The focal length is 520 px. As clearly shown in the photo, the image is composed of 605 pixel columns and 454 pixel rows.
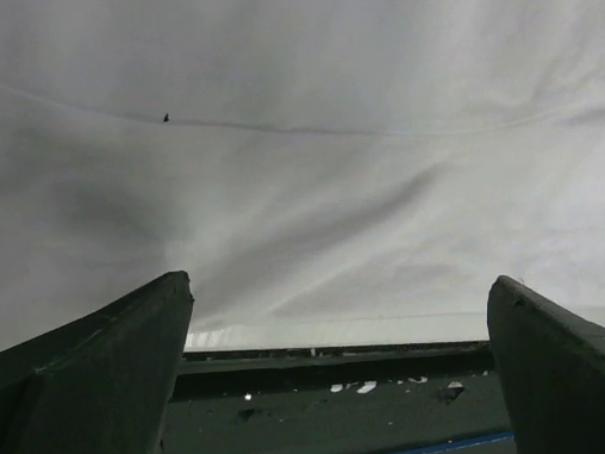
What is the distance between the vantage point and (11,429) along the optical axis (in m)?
0.073

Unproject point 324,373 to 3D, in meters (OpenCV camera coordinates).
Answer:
(0.010, 0.065, 0.231)

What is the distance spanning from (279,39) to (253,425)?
0.550 ft

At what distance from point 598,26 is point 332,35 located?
103 mm

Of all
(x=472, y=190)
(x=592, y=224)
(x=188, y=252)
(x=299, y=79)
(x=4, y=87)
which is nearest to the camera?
(x=4, y=87)

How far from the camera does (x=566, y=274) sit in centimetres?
26.2

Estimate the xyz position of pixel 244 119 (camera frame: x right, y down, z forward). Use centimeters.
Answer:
(-1.6, -3.0, 14.6)

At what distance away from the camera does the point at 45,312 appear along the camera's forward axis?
6.28 inches

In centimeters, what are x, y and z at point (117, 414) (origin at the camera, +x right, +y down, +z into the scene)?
(-3.7, 3.7, 10.6)

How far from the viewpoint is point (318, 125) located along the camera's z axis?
0.156 meters

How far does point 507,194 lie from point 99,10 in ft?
0.533

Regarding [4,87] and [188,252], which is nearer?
[4,87]

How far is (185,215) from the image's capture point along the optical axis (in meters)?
0.157

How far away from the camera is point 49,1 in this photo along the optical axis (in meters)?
0.114

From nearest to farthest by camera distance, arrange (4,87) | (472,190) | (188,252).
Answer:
(4,87), (188,252), (472,190)

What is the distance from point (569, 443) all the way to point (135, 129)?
123 millimetres

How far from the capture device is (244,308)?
0.618ft

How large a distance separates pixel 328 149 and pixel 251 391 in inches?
4.40

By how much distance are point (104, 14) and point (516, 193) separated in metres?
0.165

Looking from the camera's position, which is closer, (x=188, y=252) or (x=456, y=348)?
(x=188, y=252)

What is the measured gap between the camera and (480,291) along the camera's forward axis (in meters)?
0.240

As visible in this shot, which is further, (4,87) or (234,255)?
(234,255)

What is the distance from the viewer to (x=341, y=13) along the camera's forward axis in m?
0.139
